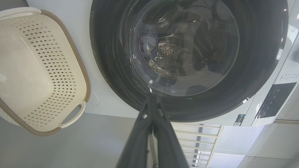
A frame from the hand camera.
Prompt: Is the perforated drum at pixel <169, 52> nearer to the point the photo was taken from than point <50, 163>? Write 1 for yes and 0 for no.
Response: 1

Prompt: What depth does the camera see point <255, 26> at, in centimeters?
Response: Somewhere near 26.5 cm.

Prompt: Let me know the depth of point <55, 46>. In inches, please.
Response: That's 15.2 in.

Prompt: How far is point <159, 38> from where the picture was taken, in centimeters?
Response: Maybe 36.1 cm.

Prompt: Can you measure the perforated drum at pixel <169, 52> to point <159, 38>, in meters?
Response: My estimate is 0.051 m.

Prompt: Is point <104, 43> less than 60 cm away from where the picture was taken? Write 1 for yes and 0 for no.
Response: 1

